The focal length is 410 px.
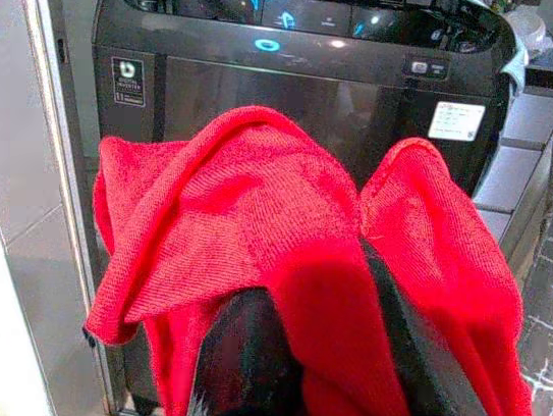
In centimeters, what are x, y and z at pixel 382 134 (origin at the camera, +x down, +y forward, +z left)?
(-8.6, 48.5, -12.3)

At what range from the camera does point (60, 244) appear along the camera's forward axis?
0.519m

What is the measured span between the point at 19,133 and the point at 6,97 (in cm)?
3.8

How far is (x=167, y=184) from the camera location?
8.7 centimetres

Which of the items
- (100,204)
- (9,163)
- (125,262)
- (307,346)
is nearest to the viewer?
(307,346)

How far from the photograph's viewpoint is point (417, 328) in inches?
2.63

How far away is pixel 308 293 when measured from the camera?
0.063 m

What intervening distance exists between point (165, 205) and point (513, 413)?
85mm

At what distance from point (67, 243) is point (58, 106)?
0.175 metres

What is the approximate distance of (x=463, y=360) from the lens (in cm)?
8.4

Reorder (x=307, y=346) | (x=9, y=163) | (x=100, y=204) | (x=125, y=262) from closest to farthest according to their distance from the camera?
(x=307, y=346) < (x=125, y=262) < (x=100, y=204) < (x=9, y=163)

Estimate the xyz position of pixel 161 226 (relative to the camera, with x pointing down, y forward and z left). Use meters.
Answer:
(0.004, 0.087, 0.024)

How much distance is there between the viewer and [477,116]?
18.37 inches

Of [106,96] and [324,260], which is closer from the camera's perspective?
[324,260]

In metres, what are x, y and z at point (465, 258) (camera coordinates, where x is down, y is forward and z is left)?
(0.011, 0.094, -0.043)

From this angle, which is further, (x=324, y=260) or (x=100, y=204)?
(x=100, y=204)

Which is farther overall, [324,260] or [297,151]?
[297,151]

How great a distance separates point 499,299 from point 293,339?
2.12 inches

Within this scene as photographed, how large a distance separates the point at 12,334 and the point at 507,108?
0.641 metres

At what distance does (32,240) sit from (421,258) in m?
0.487

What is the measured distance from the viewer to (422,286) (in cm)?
9.3

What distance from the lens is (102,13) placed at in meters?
0.481

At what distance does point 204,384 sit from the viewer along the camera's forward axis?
0.063 m
